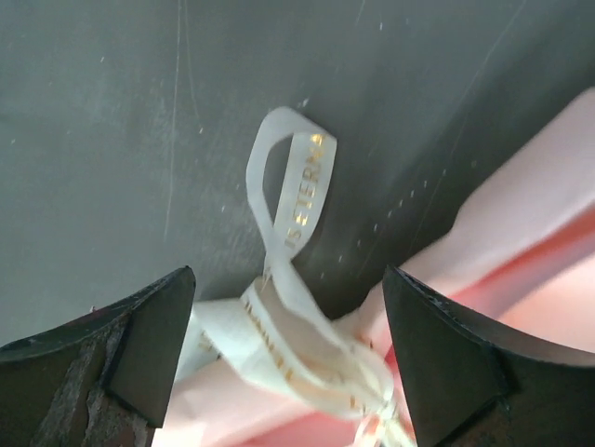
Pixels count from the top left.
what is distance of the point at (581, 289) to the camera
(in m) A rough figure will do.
About 0.14 meters from the camera.
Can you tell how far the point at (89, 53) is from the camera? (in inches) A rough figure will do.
Somewhere near 8 inches.
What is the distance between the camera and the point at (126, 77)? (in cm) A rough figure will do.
Its depth is about 21 centimeters.
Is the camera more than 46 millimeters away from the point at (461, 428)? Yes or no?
Yes.
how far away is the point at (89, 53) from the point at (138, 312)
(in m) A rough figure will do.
They're about 0.18 meters apart.
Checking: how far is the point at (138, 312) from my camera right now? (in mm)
I'd say 97 millimeters.
